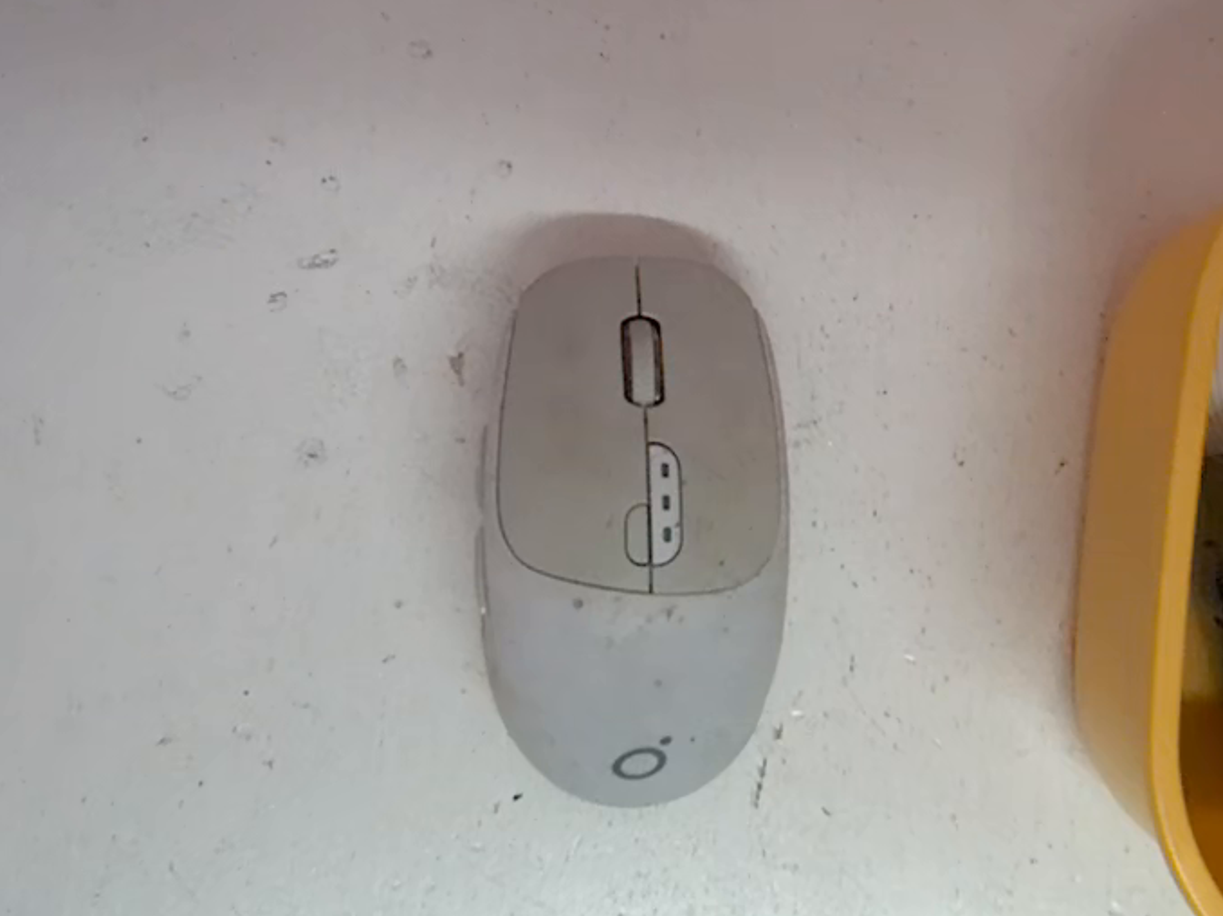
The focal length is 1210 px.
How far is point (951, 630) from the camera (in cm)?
28.2
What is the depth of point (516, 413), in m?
0.238
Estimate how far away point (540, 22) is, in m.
0.268
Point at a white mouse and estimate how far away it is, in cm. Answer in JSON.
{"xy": [637, 431], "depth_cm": 24.0}
